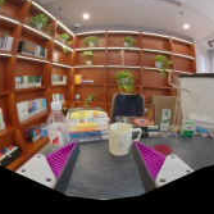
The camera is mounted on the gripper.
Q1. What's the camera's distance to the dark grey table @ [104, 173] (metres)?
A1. approx. 0.310 m

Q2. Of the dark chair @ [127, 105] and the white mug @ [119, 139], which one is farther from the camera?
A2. the dark chair

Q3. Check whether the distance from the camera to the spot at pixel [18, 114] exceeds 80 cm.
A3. yes

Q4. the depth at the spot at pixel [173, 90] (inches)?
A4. approx. 91.4 in

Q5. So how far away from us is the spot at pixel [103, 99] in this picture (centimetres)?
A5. approx. 276.8 cm

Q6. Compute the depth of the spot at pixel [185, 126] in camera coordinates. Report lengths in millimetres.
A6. approx. 500 mm

